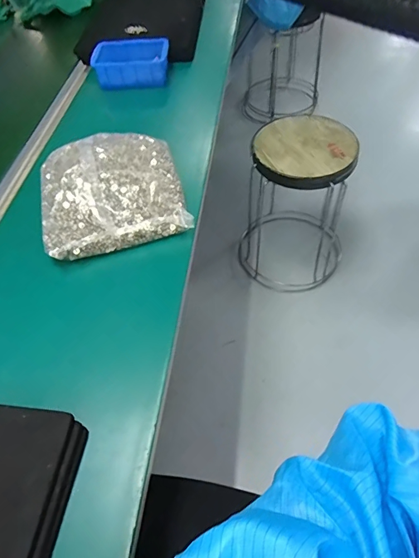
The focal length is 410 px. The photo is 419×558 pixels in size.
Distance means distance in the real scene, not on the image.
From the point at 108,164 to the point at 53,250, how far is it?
0.152 meters

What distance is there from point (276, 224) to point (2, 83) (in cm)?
98.7

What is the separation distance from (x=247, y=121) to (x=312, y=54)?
0.398m

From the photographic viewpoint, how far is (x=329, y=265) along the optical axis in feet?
4.678

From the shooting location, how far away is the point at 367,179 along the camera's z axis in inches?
82.50

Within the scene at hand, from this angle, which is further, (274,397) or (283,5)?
(283,5)

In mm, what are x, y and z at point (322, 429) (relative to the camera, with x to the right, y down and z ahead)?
(338, 450, 1222)

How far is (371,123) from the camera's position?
79.33 inches

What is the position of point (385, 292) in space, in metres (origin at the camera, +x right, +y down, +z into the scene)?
(0.623, 0.048, 1.446)

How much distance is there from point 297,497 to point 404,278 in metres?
1.379

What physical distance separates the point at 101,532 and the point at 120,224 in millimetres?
357

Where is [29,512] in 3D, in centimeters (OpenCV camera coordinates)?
(-15.8, 20.4, 35.7)

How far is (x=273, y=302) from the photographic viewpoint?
1378 mm

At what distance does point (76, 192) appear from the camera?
0.564 meters

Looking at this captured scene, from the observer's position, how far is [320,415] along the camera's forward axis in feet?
4.110

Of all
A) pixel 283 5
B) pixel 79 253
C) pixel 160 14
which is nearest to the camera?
pixel 79 253

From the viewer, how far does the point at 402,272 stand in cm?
146.1

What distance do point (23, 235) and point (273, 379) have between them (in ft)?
3.033

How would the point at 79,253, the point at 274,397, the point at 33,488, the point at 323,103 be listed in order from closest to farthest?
the point at 33,488, the point at 79,253, the point at 274,397, the point at 323,103

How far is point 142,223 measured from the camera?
0.560 meters

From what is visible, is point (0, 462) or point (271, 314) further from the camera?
point (271, 314)

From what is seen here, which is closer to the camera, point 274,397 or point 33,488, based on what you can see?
point 33,488

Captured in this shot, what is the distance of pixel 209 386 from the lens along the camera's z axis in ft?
4.005
